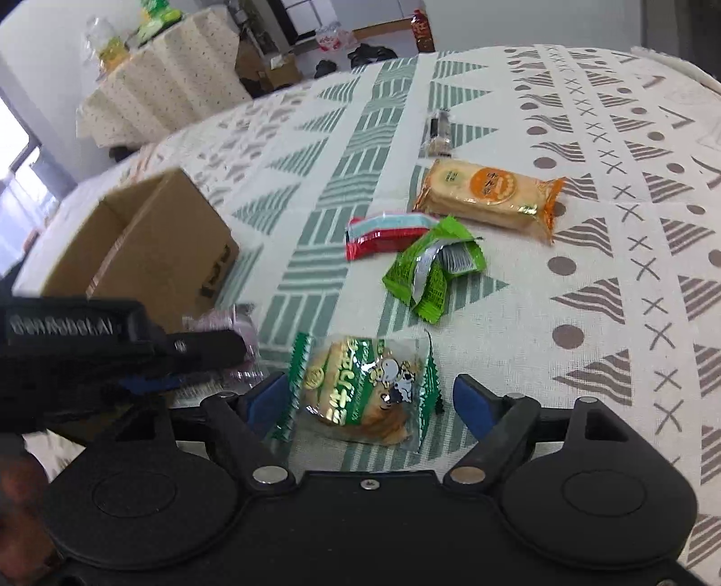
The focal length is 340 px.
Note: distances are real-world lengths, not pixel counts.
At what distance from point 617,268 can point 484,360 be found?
0.330ft

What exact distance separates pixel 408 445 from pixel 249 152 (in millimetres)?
404

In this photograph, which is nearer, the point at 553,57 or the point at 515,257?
the point at 515,257

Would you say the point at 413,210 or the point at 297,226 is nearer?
the point at 413,210

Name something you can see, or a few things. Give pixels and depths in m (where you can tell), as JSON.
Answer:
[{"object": "red packet", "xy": [388, 235], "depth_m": 0.207}, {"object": "orange cracker pack", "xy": [489, 193], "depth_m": 0.192}, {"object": "small dark-and-clear wrapper", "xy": [436, 133]}, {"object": "green-edged cookie packet", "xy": [360, 389], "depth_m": 0.126}, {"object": "crumpled green packet", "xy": [433, 270], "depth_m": 0.168}]

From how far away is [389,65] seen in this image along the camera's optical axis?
16.09 inches

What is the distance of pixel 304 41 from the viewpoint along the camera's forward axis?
248.3 cm

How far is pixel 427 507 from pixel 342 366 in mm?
88

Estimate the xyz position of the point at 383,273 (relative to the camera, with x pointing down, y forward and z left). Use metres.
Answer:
(-0.014, 0.207, -0.009)

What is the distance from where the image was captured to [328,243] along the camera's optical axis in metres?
0.239

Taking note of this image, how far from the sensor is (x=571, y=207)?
18.9cm

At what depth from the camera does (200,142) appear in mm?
514

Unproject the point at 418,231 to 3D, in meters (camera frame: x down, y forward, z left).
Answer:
(-0.039, 0.202, -0.030)

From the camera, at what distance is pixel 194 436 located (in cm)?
7.6

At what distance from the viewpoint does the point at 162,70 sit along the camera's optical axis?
0.594 m

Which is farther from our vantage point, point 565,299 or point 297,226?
point 297,226

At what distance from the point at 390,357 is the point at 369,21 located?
8.998 ft

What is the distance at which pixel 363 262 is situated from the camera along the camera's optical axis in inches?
8.53
